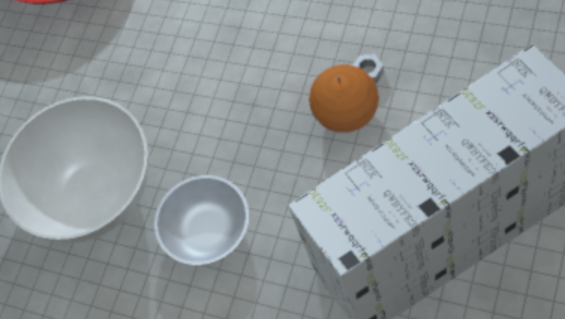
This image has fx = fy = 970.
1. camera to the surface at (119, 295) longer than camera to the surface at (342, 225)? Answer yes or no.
Yes
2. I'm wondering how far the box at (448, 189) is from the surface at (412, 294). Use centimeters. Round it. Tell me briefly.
approx 13 cm
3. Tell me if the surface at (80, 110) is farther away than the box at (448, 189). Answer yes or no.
Yes
